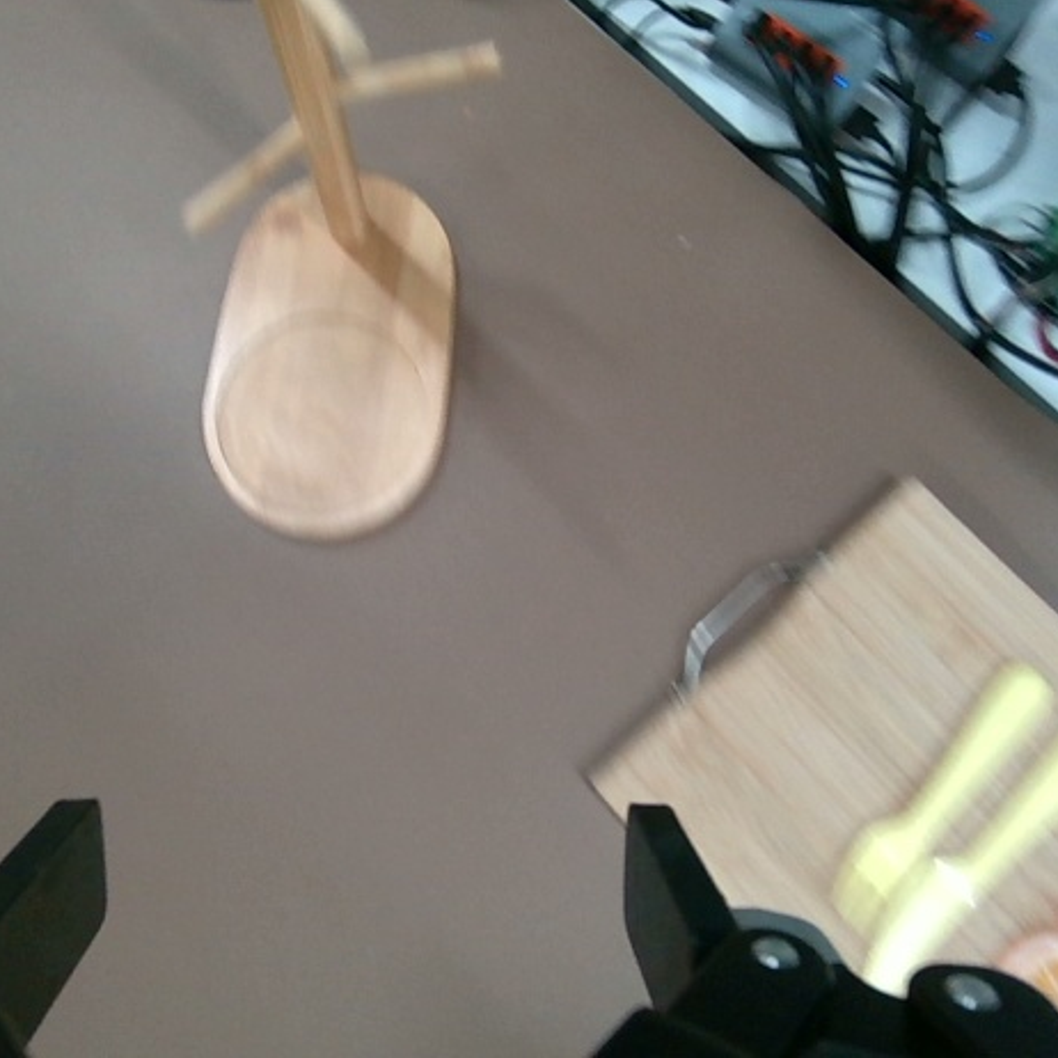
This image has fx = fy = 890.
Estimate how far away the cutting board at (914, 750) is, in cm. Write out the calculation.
Actual size: about 21.5 cm
Endpoints: (764, 908), (1050, 608)
Size in the image = sqrt((1050 - 764)^2 + (908 - 608)^2) = 414 px
Depth = focal length * actual size / size in the image = 890 * 21.5 / 414 = 46.2 cm
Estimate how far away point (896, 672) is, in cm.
45.4
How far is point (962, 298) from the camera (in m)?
0.512
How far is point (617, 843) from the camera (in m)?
0.461
